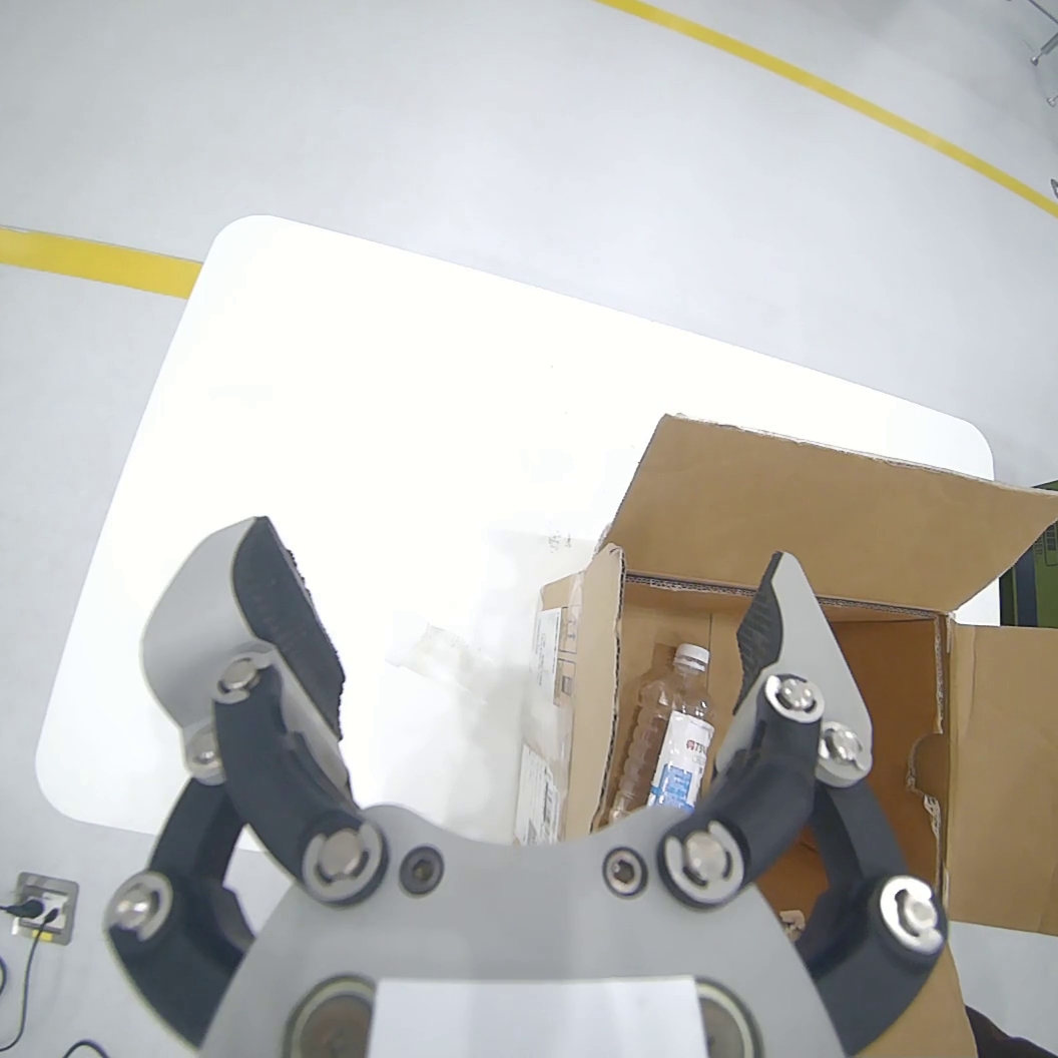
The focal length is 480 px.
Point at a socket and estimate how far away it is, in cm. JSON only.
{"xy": [57, 894], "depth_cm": 80.0}
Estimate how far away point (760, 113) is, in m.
1.565
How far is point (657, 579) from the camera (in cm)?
32.6
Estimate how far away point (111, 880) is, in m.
0.831
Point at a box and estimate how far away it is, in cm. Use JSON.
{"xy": [1001, 776], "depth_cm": 33.4}
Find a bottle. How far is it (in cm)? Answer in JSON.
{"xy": [662, 769], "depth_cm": 39.9}
